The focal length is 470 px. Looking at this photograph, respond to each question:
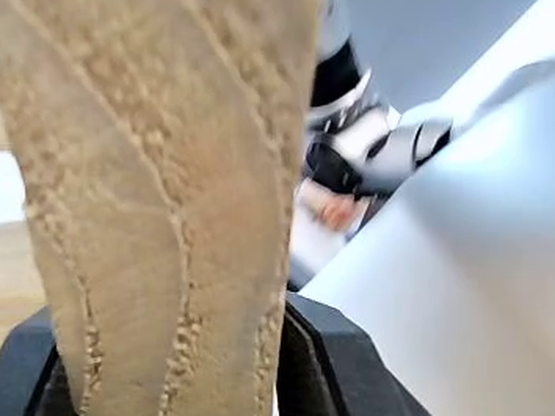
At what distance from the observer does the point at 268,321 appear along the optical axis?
0.064 metres

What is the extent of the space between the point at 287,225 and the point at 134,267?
0.066 ft

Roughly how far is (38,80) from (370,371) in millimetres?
57

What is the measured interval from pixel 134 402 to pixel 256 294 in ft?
0.080

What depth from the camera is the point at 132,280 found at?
0.191 feet

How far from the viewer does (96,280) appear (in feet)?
0.188

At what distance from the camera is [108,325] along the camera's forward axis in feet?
0.195

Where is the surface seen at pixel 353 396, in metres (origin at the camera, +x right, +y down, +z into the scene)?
(0.010, 0.025, 0.063)

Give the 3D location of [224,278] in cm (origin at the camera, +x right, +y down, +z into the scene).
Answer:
(-0.7, 0.9, 6.1)

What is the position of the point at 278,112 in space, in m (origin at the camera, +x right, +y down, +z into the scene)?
(0.000, -0.011, 0.057)

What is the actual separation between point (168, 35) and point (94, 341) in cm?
3.9

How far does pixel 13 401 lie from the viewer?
2.17 inches

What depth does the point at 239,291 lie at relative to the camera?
0.202ft

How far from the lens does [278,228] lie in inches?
2.36

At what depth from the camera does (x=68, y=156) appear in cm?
5.3

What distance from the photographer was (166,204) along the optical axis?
57 mm
